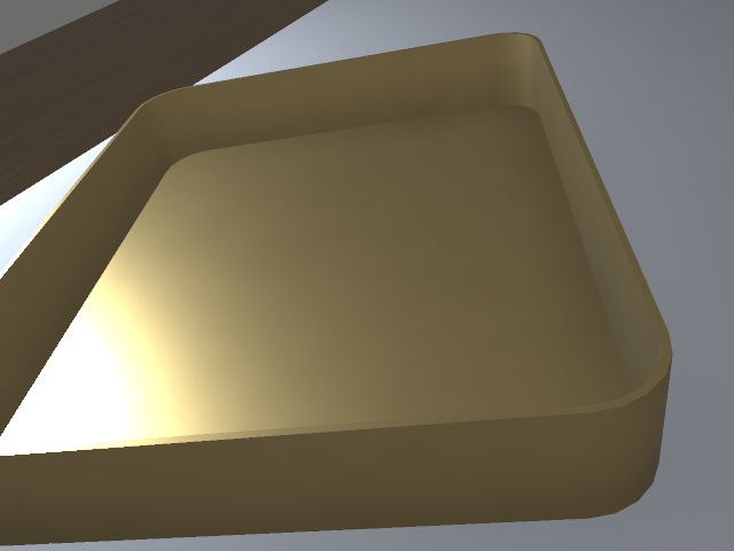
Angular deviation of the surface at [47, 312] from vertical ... 0°
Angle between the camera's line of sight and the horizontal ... 37°
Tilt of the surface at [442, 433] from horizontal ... 90°
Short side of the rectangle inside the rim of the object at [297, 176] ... 28.9cm
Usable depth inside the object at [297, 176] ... 5.3cm
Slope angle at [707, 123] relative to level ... 0°
